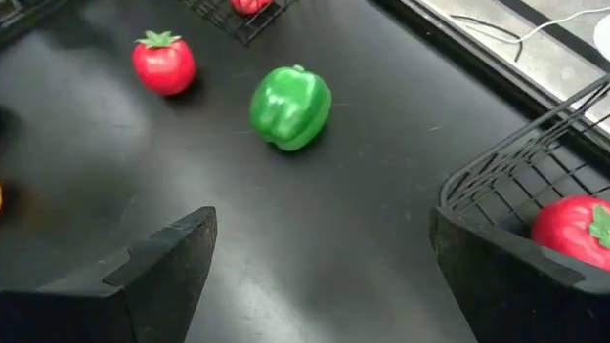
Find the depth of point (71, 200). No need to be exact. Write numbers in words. Thirty-eight centimetres.
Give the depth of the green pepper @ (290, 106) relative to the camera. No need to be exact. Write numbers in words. Thirty-two centimetres.
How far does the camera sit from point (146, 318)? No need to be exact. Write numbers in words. Seven centimetres.
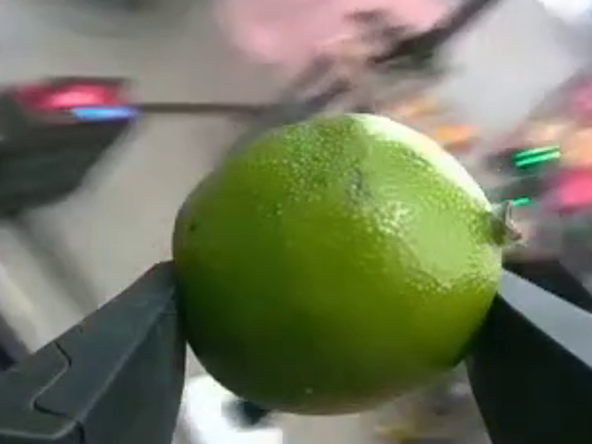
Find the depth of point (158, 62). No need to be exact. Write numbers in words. Three hundred twenty-two centimetres.
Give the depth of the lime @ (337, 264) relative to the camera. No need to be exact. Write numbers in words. Eight centimetres.
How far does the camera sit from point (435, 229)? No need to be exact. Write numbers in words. Nine centimetres.
